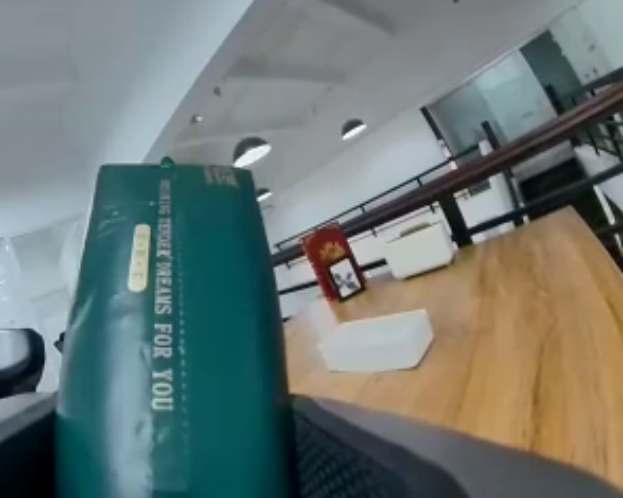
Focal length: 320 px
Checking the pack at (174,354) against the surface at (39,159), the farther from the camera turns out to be the surface at (39,159).
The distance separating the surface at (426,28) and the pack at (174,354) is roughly 670 cm.
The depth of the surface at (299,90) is 565 cm.
